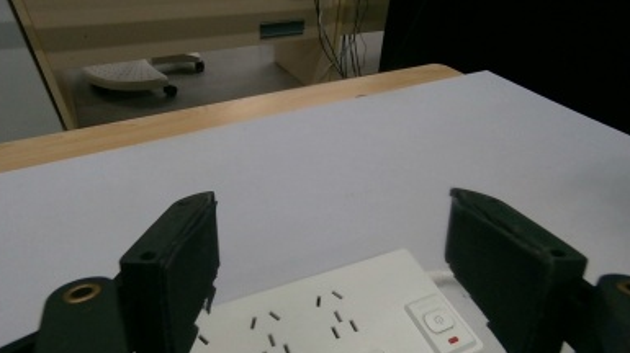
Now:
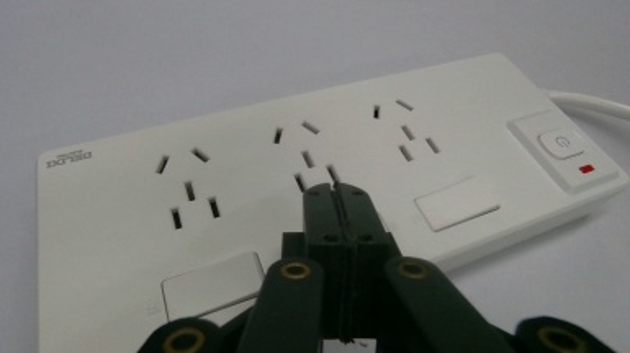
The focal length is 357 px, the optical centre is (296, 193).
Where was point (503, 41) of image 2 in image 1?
[417, 228]
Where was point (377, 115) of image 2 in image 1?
[318, 304]
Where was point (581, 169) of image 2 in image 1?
[450, 340]
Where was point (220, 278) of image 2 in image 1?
out of view
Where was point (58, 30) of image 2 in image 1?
[107, 232]
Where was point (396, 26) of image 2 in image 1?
[342, 219]
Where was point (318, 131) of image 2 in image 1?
[279, 318]
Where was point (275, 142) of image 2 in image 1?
[251, 328]
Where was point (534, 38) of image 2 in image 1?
[439, 224]
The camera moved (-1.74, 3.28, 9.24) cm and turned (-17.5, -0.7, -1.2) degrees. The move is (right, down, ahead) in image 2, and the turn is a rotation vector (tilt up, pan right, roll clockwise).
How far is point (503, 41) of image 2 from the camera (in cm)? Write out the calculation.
Match in image 1: (417, 228)
Lens distortion: small
Without the rotation = (417, 228) rotated by (17.5, 0.7, 1.2) degrees = (424, 120)
Disparity in x = 424 - 503 = -79 px
Pixels from centre = 424 - 296 = 128 px
Depth = (focal length × move right - pixels from centre × move ahead) / disparity = (357 × (-1.74) - 128 × 9.24) / (-79) = (-621.18 - 1182.72) / (-79) = -1803.9 / (-79) = 22.8 cm
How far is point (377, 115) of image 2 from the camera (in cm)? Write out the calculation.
Match in image 1: (318, 304)
Lens distortion: small
Without the rotation = (318, 304) rotated by (17.5, 0.7, 1.2) degrees = (320, 192)
Disparity in y = 192 - 115 = 77 px
Pixels from centre = 192 - 193 = -1 px
Depth = (focal length × move down - pixels from centre × move ahead) / disparity = (357 × 3.28 - (-1) × 9.24) / 77 = (1170.96 - (-9.24)) / 77 = 1180.2 / 77 = 15.3 cm
